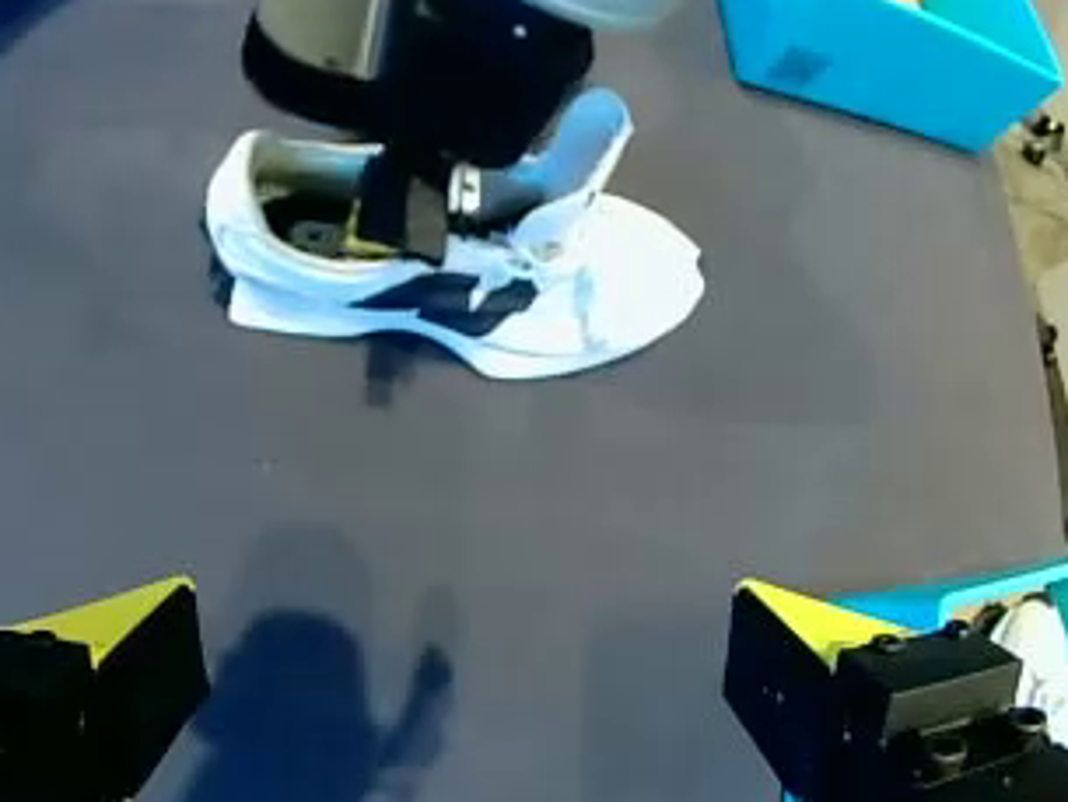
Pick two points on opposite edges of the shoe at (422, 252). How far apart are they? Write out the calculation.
Physical size ≈ 25.2 cm
Endpoints: (231, 276), (666, 222)
Apparent size = sqrt((666 - 231)^2 + (276 - 222)^2) = 438 px
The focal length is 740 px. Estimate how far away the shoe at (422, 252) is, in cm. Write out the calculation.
Depth = focal length * physical size / apparent size = 740 * 25.2 / 438 = 42.6 cm
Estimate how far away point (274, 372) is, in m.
0.418
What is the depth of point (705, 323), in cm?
48.2
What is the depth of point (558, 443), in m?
0.437
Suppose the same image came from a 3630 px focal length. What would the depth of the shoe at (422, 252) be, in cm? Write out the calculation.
Depth = focal length * physical size / apparent size = 3630 * 25.2 / 438 = 208.8 cm
